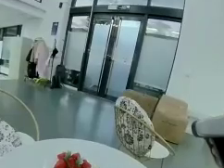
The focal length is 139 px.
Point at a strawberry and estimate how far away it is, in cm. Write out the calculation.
Position in the image: (72, 164)
Edge pixels: (55, 162), (88, 162)
Span in the image = 88 − 55 = 33 px
True span ≈ 9.1 cm
Depth = focal length × true span ÷ span in the image = 139 × 9.1 ÷ 33 = 38.3 cm
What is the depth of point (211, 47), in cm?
243.7
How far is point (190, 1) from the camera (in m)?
2.455
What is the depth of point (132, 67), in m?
3.638
